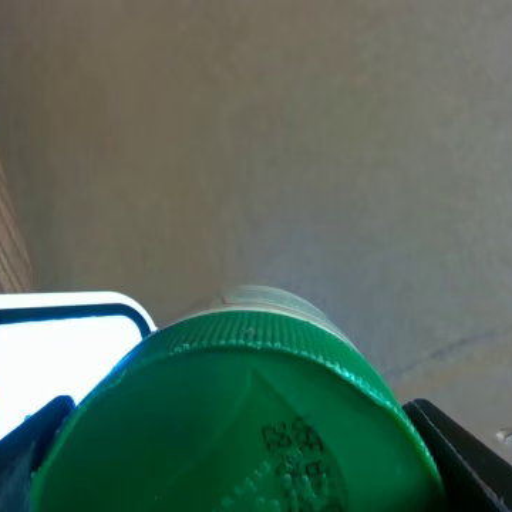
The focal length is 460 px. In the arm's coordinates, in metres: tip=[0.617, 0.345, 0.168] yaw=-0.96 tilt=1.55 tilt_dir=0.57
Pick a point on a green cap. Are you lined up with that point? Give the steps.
Green cap: pixel (243, 418)
Going straight down, the gripper lands: left of the image
Error right in the image ≈ -0.020 m, ignoring height (the point only appears right of the landing spot because of the viewpoint)
Error up in the image ≈ -0.019 m
Image right, in the arm's axes = (cos(yaw), sin(yaw)) = (cos(-0.96), sin(-0.96)) = (0.574, -0.819)
Image up, in the arm's axes = (-sin(yaw), cos(yaw)) = (0.819, 0.574)
Move = error right × image right + error up × image up = -0.020 × (0.574, -0.819) + (-0.019) × (0.819, 0.574) = (-0.027, 0.005) m
New position = tip + move = (0.617, 0.345) + (-0.027, 0.005) = (0.590, 0.350) m
Distance to move = √((-0.027)² + 0.005²) = 0.027 m
Lined up (within 0.02 m)? 0.027 ≥ 0.02, so no
